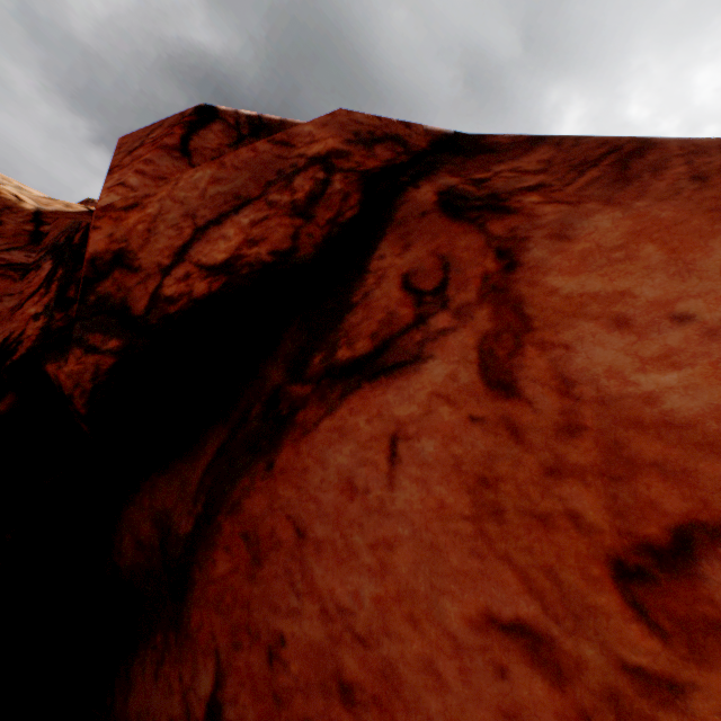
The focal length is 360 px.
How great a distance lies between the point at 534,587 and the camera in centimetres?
247

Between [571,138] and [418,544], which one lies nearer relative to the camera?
[418,544]

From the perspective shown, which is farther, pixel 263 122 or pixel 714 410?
pixel 263 122

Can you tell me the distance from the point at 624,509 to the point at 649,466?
1.09ft

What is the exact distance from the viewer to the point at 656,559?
7.27 ft

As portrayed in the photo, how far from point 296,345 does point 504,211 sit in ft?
9.69

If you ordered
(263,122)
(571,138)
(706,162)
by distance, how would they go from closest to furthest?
(706,162) < (571,138) < (263,122)

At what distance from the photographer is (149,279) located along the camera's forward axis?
16.5ft

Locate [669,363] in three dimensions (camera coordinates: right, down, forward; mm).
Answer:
(2253, 21, 2627)

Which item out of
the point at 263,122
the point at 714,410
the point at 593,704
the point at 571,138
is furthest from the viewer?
the point at 263,122

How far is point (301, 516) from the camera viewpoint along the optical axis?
3.71m

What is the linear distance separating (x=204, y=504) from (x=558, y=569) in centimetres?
403

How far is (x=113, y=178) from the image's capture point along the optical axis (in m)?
5.65

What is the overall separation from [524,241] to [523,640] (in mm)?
3323

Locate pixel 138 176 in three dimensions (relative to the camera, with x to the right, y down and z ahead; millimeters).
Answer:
(-3404, -2818, 5516)

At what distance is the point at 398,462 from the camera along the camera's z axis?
3350 millimetres

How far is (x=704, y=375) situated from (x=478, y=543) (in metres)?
1.99

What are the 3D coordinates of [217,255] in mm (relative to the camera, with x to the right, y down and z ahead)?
(-1858, -1373, 4699)

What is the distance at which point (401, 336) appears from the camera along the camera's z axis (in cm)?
393

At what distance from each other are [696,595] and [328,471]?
111 inches

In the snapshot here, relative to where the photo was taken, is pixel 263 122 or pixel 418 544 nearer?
pixel 418 544

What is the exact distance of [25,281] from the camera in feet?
22.1

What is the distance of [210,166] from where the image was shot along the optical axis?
5.08 m
